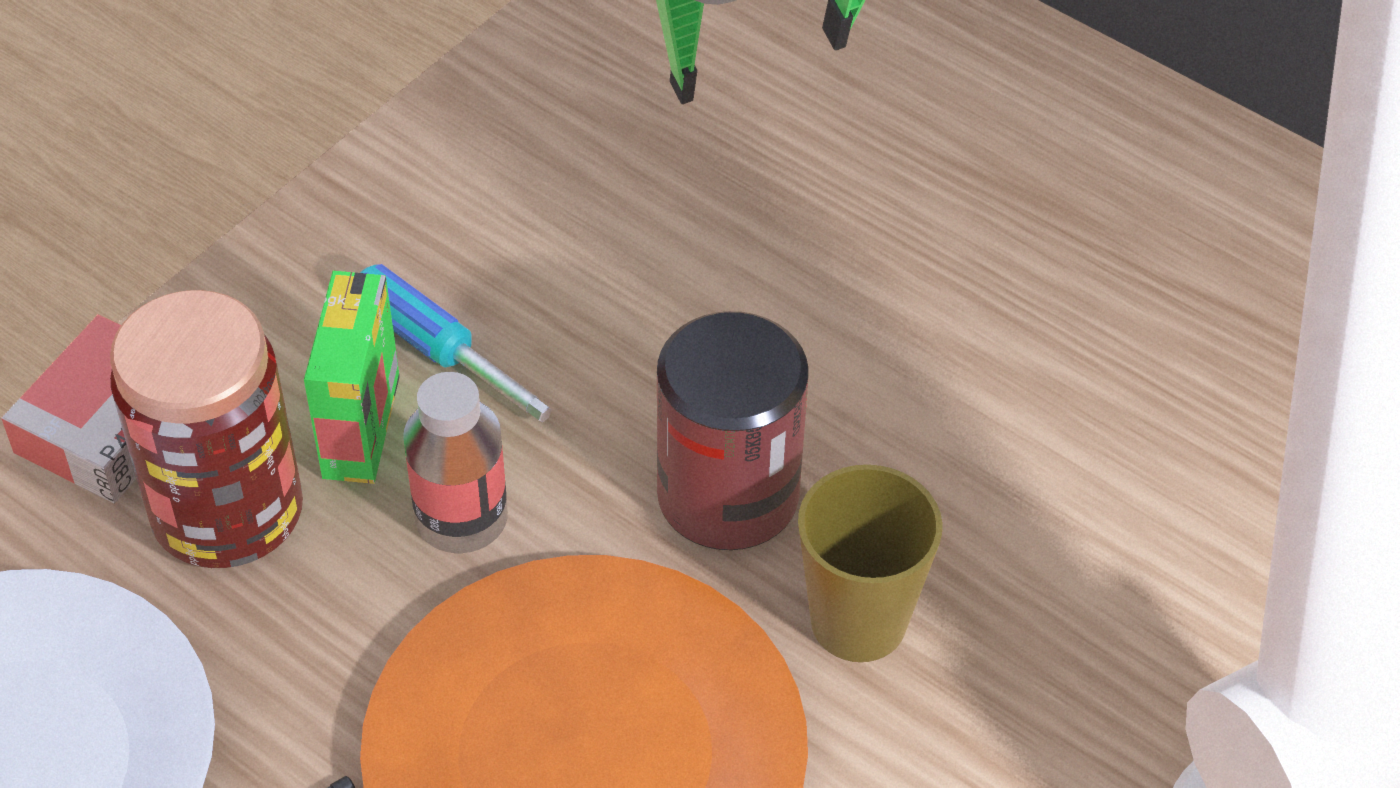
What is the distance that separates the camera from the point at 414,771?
3.790 ft

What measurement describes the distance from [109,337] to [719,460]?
345 millimetres

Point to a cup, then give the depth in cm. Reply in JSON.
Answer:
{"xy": [870, 543], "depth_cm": 121.1}

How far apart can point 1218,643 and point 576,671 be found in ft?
1.05

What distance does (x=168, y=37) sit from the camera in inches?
96.84

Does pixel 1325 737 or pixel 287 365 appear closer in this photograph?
pixel 1325 737

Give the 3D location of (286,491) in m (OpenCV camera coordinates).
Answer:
(-0.207, 0.049, 1.221)

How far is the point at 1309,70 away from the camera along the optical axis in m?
1.40

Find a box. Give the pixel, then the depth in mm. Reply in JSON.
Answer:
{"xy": [352, 376], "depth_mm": 1206}

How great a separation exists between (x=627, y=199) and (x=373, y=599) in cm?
30.0

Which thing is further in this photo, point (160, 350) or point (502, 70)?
point (502, 70)

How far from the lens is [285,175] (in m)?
2.35

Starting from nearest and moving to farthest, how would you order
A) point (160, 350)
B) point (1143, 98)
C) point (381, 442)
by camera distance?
point (160, 350) → point (381, 442) → point (1143, 98)

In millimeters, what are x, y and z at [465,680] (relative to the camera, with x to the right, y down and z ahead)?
(-115, 140, 1190)

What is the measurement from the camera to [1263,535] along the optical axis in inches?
49.54

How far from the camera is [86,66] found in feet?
7.98

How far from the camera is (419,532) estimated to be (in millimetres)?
1251

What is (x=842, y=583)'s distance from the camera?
1.14 meters

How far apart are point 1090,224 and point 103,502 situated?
22.38 inches
